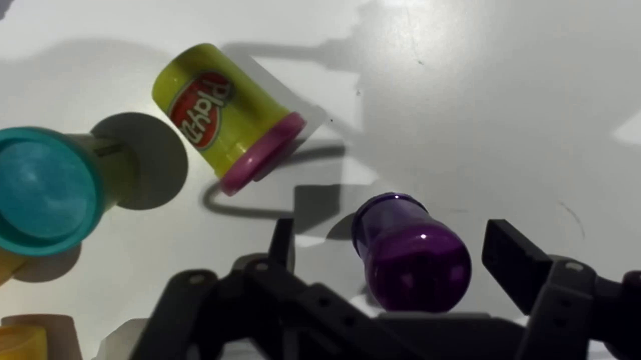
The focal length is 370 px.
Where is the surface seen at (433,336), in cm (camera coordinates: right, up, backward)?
(2.7, -3.8, -8.9)

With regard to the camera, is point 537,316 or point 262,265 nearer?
point 537,316

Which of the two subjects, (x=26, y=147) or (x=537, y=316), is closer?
(x=537, y=316)

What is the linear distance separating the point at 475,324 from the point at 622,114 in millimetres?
187

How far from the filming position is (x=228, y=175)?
15.3cm

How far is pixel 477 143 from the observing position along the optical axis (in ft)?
0.672

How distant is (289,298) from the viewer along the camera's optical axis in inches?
3.68

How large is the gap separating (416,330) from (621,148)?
7.85 inches

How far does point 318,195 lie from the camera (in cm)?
20.6

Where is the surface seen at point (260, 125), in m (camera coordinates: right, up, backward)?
(-0.025, 0.023, -0.150)

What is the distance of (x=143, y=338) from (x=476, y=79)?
0.624 feet

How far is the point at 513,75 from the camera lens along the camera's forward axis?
19.7 centimetres

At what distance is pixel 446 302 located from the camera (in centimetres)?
14.6

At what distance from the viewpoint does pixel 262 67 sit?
188mm

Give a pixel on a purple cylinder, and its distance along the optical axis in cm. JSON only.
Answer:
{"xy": [415, 265], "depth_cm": 14.2}

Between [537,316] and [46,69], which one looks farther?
[46,69]

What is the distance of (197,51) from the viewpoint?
0.509ft

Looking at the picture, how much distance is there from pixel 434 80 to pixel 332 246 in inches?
4.25
